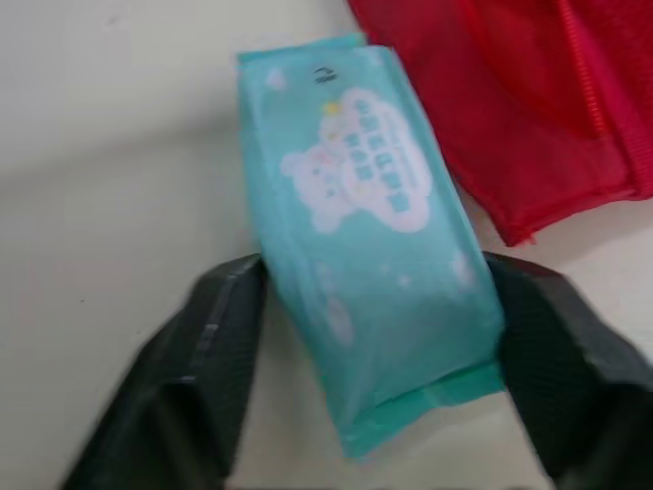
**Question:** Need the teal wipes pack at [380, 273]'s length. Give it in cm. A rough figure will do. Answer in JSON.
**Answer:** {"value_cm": 9}

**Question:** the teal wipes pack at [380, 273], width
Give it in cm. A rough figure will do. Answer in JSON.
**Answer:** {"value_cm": 5}

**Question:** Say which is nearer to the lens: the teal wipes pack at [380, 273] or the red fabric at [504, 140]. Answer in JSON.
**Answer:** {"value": "teal wipes pack"}

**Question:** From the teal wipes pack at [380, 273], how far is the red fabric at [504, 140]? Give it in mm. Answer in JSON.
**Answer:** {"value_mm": 54}

